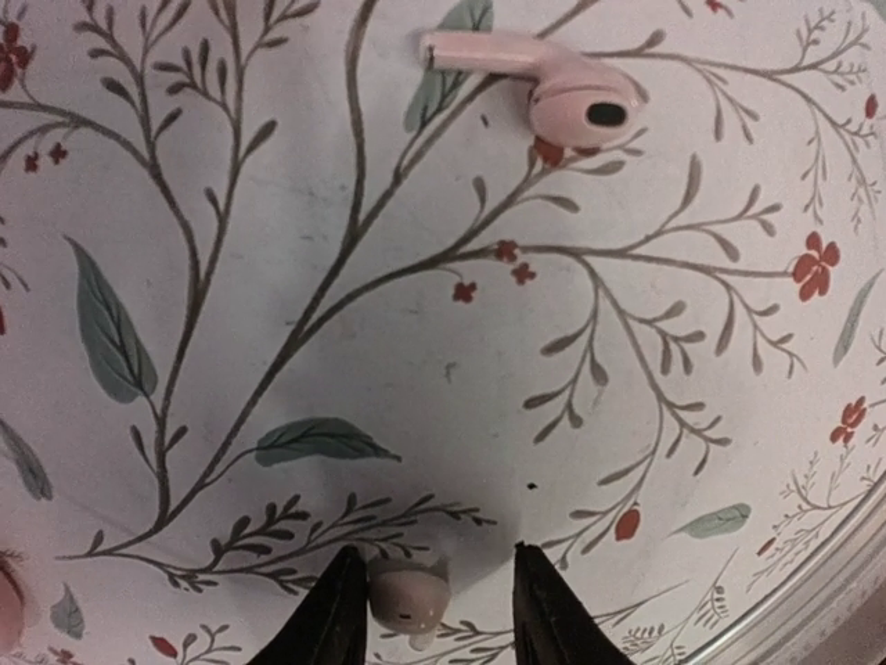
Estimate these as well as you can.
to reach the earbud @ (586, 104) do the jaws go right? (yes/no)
yes
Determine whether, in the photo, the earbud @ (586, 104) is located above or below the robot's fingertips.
above
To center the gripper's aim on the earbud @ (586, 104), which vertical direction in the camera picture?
up
